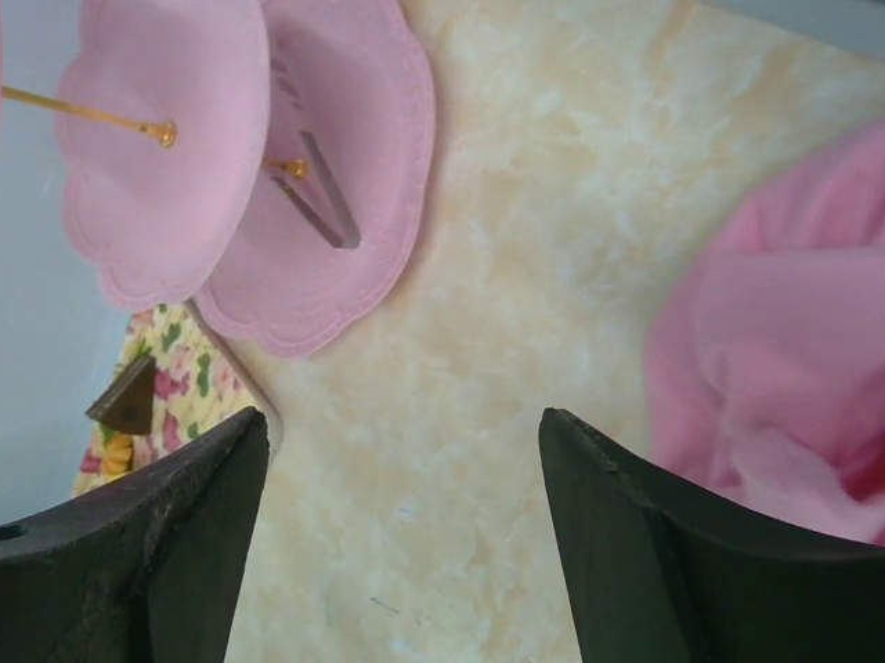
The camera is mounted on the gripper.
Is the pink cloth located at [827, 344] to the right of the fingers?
yes
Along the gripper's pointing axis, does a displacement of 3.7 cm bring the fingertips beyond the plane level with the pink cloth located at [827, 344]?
yes
